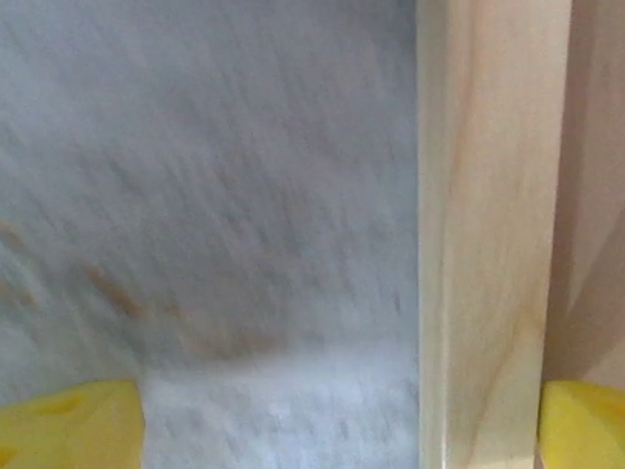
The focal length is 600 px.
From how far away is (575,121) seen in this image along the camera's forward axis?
0.294 feet

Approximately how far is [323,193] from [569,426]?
0.156ft

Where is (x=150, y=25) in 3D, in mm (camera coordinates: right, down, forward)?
(-21, -27, 76)

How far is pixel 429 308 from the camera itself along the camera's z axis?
3.55 inches

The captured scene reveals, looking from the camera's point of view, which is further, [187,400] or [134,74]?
[187,400]

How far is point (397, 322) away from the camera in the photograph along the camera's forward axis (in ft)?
0.326

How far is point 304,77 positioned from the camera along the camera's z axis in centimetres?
8.1

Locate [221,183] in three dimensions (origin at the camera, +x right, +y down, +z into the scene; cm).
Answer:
(-1.3, -0.7, 8.6)

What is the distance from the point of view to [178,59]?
0.257 feet

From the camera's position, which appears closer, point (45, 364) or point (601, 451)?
point (601, 451)

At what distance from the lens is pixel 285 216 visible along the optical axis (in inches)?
3.52

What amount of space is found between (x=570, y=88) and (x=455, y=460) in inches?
2.34

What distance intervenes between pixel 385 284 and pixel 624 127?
0.147 feet

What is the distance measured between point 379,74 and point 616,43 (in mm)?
37

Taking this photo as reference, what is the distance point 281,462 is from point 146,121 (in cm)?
6.5

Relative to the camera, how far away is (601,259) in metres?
0.100

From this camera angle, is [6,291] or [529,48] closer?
[529,48]

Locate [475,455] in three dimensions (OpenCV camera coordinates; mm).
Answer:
(25, 34, 95)

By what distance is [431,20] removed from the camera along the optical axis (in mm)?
72

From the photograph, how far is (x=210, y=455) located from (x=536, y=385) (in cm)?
5.6

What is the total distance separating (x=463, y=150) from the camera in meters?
0.074
